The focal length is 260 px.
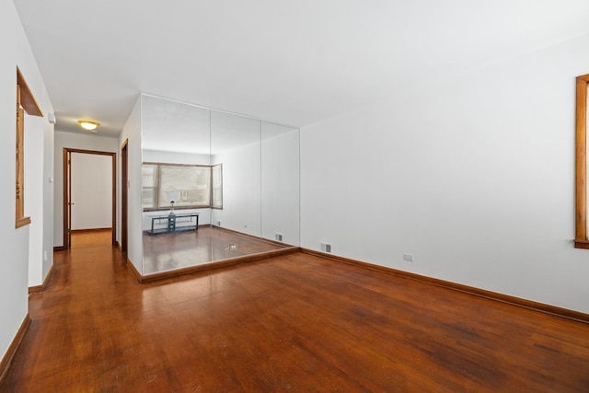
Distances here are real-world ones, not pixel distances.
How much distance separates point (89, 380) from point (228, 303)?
1.31 metres

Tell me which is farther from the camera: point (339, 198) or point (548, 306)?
point (339, 198)

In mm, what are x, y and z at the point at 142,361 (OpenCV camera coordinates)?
(-1095, 1184, 1838)

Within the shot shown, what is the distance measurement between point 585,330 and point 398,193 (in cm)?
221

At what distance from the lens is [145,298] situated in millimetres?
2941

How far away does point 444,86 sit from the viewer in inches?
129

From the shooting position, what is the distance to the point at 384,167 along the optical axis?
3.95 meters

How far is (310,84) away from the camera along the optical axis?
3.31 meters

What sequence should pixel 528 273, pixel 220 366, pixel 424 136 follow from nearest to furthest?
pixel 220 366 → pixel 528 273 → pixel 424 136

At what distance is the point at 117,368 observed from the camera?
5.78 ft

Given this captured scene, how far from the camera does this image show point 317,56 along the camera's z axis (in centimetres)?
265

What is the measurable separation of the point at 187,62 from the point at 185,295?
2628mm

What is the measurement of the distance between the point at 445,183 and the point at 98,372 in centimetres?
387

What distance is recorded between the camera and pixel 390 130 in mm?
3859

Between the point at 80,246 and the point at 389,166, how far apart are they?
690 centimetres

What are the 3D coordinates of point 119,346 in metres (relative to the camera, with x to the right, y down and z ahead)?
(-1.39, 1.19, 2.02)

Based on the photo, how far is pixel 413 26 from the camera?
2188 millimetres

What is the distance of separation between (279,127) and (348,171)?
1759 mm

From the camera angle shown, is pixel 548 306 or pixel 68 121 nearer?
pixel 548 306

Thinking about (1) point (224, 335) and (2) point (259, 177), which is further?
(2) point (259, 177)

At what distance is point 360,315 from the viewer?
2545 millimetres

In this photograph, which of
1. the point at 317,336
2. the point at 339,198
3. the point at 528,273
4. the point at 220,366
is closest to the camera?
the point at 220,366

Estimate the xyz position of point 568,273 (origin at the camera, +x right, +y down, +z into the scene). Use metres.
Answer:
(2.63, 0.74, 2.46)
